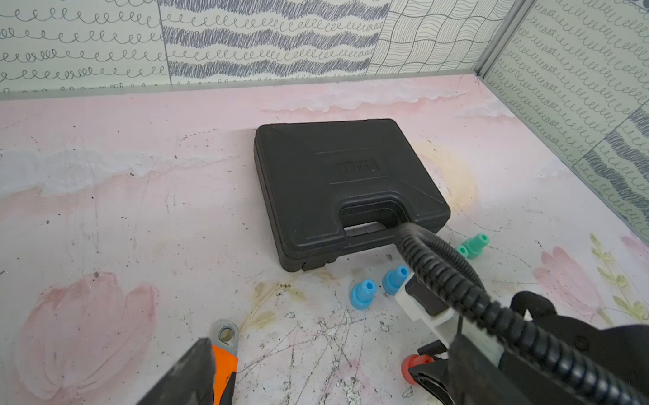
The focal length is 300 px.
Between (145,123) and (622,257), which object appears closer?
(145,123)

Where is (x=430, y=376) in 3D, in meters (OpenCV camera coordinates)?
(0.095, 0.145, 0.279)

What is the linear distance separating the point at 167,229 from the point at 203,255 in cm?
5.5

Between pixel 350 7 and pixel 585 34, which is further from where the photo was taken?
pixel 585 34

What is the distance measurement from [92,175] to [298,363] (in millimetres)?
326

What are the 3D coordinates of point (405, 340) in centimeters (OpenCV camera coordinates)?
(9.4, 14.9, 36.2)

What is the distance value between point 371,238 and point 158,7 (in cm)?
43.1

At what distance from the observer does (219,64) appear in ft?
1.762

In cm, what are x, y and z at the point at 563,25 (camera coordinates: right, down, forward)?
(55.5, -38.5, 66.8)

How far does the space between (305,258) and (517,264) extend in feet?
1.115

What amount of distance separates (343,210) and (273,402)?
197mm

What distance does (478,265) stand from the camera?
1.463ft

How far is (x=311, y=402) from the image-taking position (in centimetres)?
30.9

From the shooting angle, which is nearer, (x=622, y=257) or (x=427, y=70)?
(x=622, y=257)

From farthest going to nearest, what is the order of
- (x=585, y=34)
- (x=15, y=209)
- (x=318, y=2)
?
(x=585, y=34) > (x=318, y=2) > (x=15, y=209)

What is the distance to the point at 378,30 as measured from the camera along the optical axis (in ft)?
2.036

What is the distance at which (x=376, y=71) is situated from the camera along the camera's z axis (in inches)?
27.75

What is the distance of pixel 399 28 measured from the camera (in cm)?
63.6

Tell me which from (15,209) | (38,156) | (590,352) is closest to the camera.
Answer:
(590,352)

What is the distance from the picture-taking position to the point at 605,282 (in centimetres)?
48.6

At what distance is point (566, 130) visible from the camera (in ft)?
2.355

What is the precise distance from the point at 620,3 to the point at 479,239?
1.928 feet

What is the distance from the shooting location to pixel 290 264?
34.8 cm
